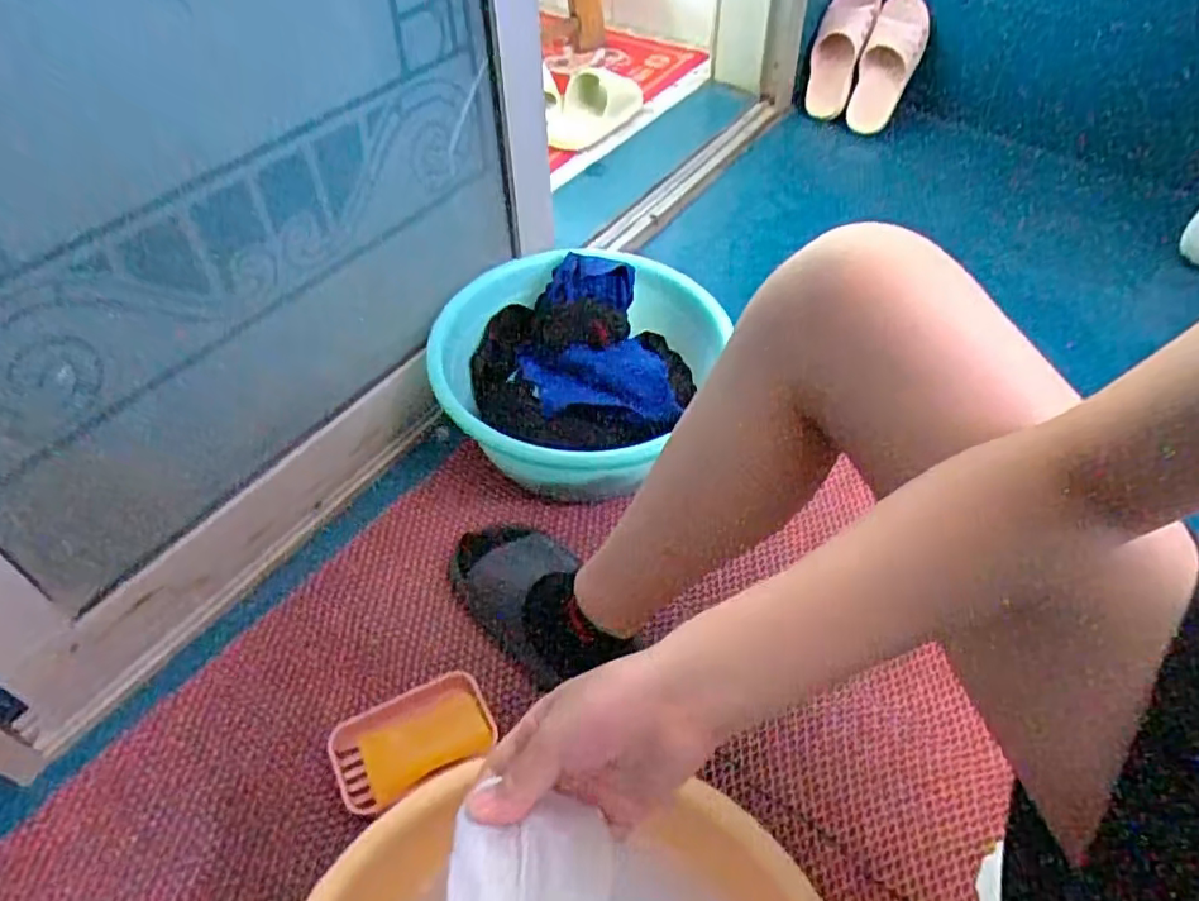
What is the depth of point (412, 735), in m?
0.63
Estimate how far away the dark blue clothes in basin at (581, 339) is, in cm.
83.1
